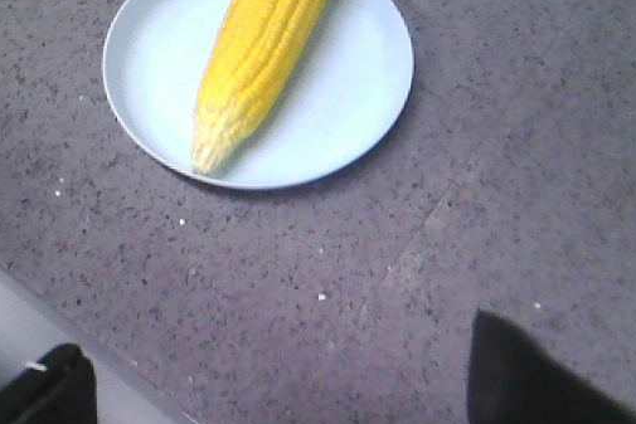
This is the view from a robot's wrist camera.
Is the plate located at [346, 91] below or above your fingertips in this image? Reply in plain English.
In the image, the plate located at [346, 91] is above the fingertips.
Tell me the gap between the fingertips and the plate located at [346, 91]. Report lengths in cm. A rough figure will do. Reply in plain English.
approx 29 centimeters
